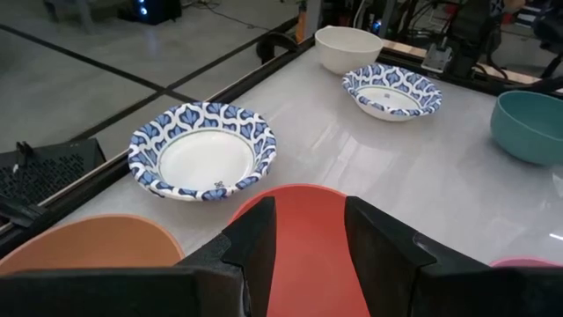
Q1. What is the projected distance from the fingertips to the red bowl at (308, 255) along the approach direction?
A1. about 0.141 m

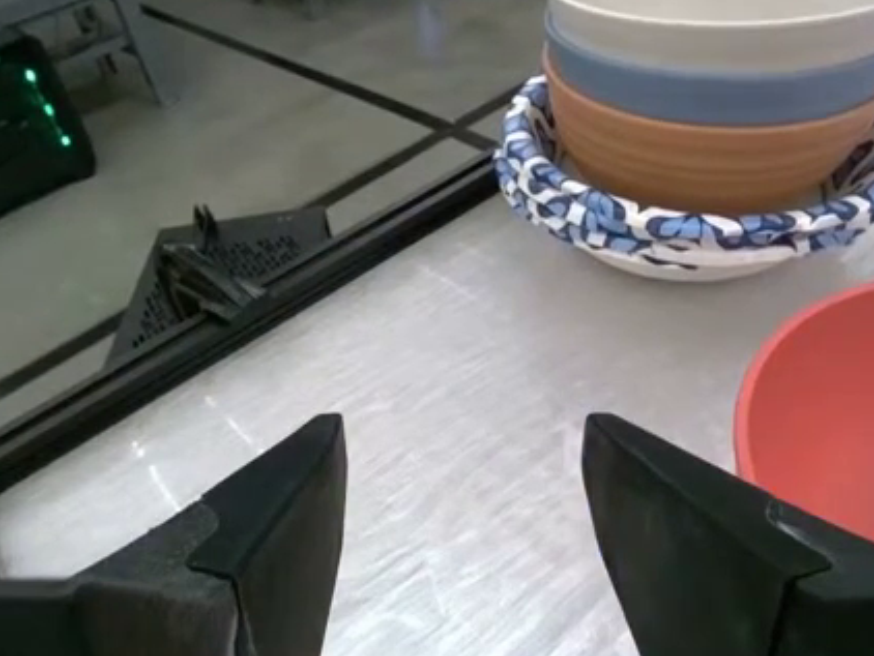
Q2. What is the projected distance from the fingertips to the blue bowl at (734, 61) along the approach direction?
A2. about 0.163 m

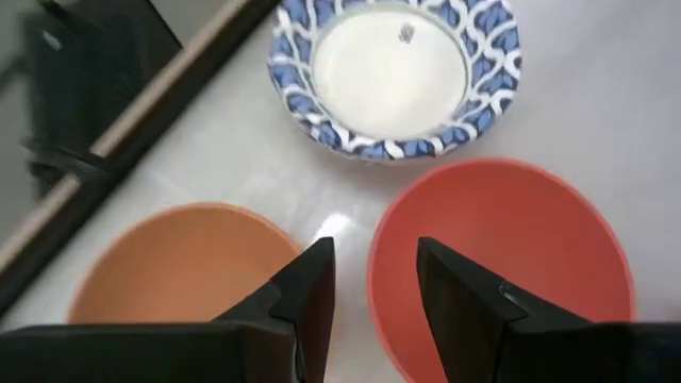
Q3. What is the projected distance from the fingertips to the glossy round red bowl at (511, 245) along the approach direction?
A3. about 0.122 m

